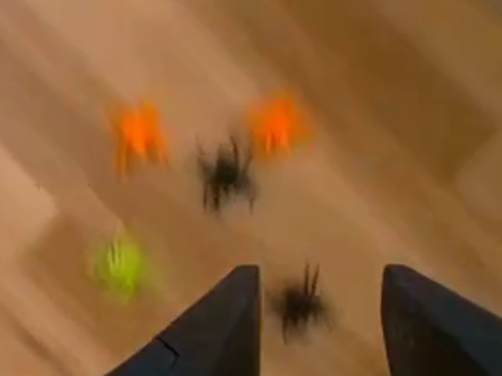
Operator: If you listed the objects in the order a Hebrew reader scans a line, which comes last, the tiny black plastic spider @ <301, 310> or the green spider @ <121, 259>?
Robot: The green spider
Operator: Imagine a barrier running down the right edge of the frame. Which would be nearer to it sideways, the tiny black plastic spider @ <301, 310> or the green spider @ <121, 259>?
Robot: The tiny black plastic spider
